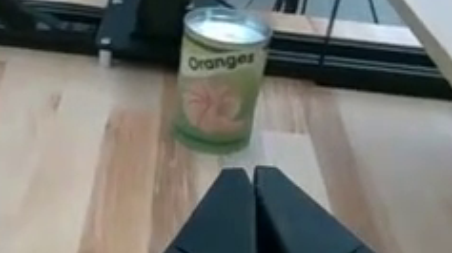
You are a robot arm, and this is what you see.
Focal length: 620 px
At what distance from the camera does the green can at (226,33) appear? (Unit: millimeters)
I'd say 463 millimeters.
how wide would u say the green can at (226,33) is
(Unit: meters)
Approximately 0.062 meters.
